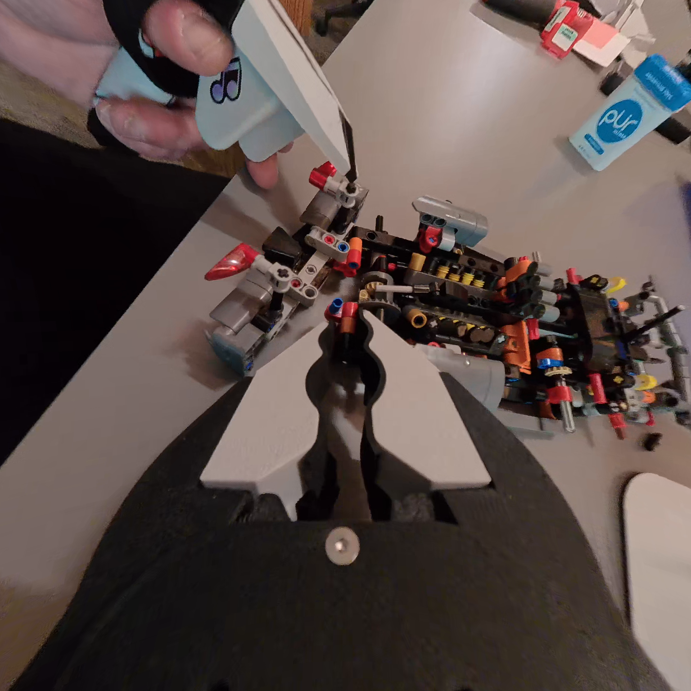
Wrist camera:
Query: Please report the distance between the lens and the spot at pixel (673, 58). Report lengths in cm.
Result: ~53.4 cm.
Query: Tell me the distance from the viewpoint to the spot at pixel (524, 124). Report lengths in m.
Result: ~0.300 m.
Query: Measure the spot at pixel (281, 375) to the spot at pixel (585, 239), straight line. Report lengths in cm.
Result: ~30.9 cm.
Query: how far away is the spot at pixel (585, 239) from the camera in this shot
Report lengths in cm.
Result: ~26.2 cm.
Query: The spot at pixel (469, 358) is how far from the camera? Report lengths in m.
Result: ~0.135 m.
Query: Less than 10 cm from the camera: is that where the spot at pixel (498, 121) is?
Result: No.
